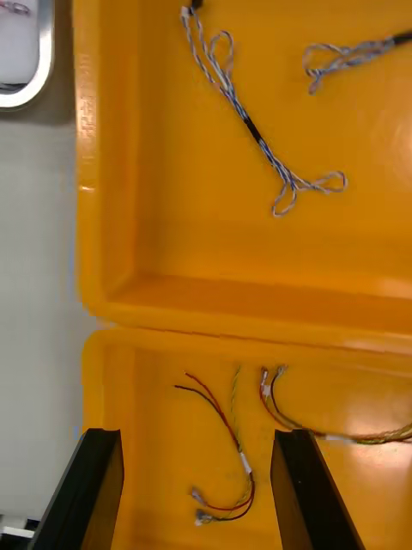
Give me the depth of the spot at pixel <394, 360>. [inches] 8.7
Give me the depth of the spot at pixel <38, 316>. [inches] 12.3
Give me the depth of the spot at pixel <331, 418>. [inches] 12.1
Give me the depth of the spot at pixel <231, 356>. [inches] 9.2
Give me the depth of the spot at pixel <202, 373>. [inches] 12.2
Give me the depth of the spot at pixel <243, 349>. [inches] 9.1
